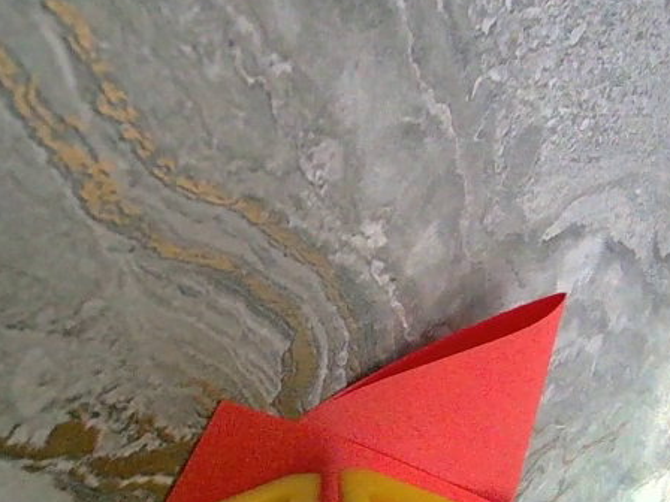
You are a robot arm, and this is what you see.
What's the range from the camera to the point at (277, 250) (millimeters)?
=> 71 mm or so.
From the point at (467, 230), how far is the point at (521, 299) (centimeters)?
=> ~3.4 cm
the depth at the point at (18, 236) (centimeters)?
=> Depth: 4.8 cm.
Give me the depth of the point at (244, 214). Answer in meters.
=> Its depth is about 0.065 m.
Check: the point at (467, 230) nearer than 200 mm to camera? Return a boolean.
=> True
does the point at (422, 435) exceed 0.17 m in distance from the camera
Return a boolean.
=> False
